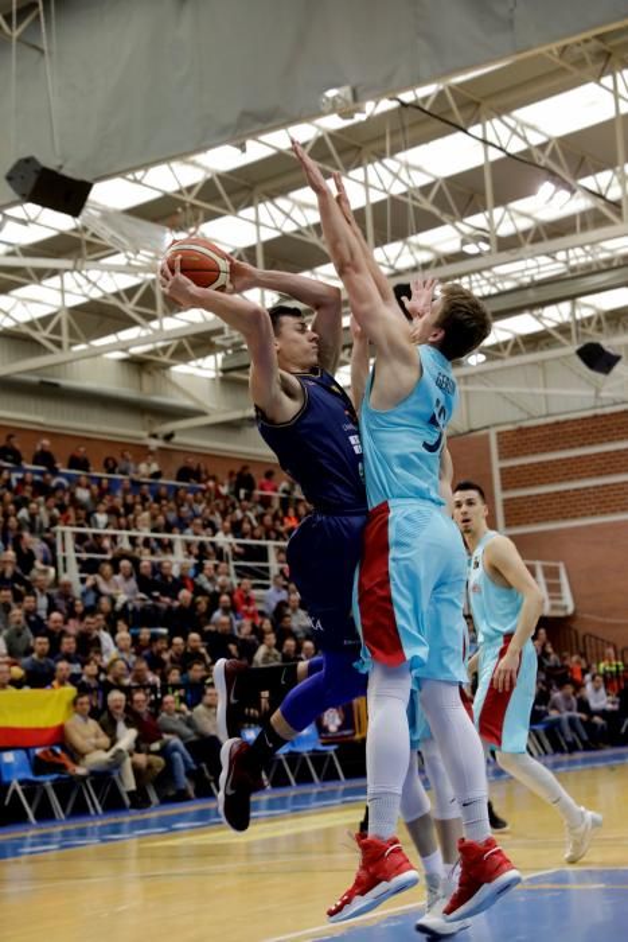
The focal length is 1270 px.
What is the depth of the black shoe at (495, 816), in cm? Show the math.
Opposite edges: (487, 802), (507, 828)
True span across the view: about 20.0 cm
Apparent span = sqrt((507 - 487)^2 + (828 - 802)^2) = 33 px
Distance from the camera = focal length * true span / apparent span = 1270 * 20.0 / 33 = 769.7 cm
